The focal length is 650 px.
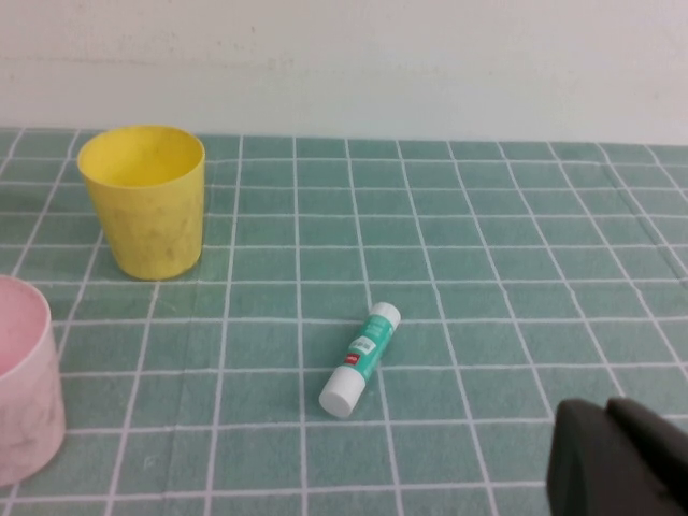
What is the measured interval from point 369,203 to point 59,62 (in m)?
0.308

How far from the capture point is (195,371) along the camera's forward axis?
39.5 cm

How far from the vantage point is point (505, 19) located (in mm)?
585

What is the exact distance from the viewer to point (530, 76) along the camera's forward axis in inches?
24.52

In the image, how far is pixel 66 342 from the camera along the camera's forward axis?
0.406 meters

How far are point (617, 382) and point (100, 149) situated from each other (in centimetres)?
38.1

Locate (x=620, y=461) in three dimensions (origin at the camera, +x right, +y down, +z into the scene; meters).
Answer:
(0.039, 0.026, 0.089)

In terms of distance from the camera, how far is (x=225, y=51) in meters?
0.589

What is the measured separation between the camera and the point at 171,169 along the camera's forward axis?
481mm

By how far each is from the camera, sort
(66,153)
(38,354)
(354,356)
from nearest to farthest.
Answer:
1. (38,354)
2. (354,356)
3. (66,153)

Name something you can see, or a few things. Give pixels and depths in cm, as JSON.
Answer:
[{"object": "yellow cup", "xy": [144, 200], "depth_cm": 41.5}]

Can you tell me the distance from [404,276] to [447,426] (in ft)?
0.435

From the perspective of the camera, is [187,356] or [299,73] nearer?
[187,356]

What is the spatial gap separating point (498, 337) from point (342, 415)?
0.435 feet

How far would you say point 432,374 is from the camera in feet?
1.374

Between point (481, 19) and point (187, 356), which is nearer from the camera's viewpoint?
point (187, 356)

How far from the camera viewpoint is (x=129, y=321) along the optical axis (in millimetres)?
421

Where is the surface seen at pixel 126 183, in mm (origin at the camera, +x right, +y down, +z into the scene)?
(-154, -62, 478)
